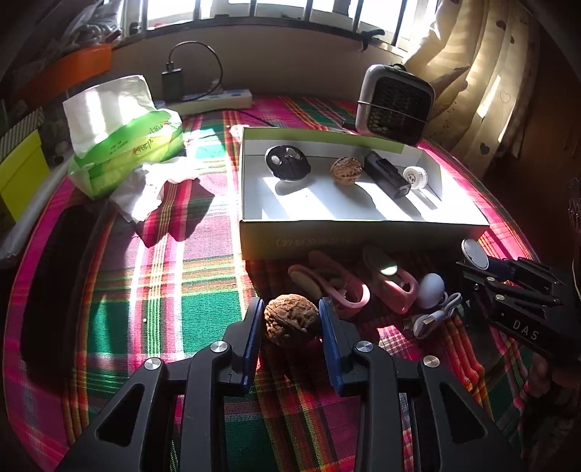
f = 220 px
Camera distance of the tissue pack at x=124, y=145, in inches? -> 7.1 in
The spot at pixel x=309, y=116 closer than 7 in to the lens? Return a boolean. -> False
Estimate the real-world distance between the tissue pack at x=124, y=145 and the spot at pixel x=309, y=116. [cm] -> 31.1 cm
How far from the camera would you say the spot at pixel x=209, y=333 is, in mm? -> 115 mm
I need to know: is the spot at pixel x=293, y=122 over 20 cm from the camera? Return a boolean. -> True
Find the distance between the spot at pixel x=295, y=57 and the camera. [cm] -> 41.7 cm
